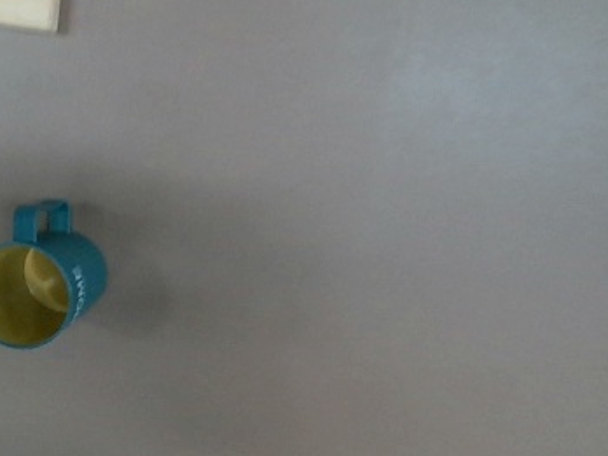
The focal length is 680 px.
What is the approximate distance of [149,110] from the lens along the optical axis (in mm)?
570

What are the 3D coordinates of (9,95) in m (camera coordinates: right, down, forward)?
(-0.249, -0.112, 0.572)

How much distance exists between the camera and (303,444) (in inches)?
23.99

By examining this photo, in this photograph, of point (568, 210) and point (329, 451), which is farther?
point (329, 451)

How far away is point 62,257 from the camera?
516mm

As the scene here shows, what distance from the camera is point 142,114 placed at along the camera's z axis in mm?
571

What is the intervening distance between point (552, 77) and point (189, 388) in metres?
0.409

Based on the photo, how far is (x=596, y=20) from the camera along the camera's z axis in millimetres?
547

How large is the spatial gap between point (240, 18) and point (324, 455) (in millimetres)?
389

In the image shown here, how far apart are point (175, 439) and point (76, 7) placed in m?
0.386

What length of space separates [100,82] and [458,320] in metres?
0.366

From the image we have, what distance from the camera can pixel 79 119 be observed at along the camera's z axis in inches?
22.58

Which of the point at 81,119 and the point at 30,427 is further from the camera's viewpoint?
the point at 30,427

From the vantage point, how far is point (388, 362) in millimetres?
595

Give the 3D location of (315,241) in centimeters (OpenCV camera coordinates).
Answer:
(1.0, 1.2, 58.2)

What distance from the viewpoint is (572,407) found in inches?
23.45

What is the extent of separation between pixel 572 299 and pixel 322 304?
0.215 m

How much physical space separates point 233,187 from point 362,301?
0.487 feet

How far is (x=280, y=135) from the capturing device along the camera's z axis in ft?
1.867

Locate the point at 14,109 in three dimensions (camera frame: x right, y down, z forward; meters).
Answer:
(-0.246, -0.101, 0.574)

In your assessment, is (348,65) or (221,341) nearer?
(348,65)
